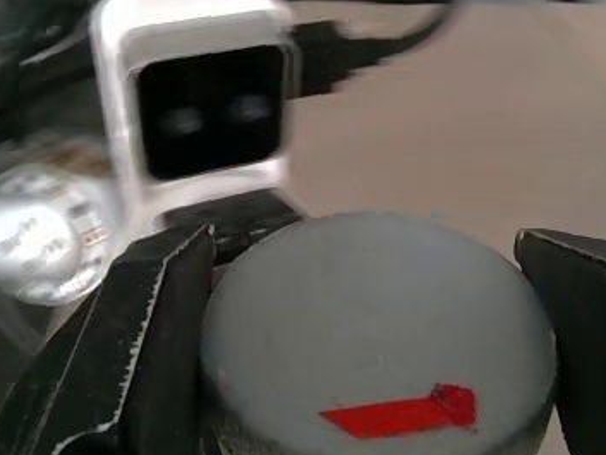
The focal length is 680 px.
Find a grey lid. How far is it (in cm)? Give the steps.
Pixel: (376, 337)
Edge pixels: (203, 365), (553, 365)
Span in pixels = 553 − 203 = 350 px
Real span ≈ 4.2 cm
Distance from the camera = focal length × real span / span in pixels = 680 × 4.2 / 350 = 8.2 cm
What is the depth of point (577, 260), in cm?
8.4
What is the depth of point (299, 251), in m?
0.10
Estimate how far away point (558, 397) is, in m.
0.09
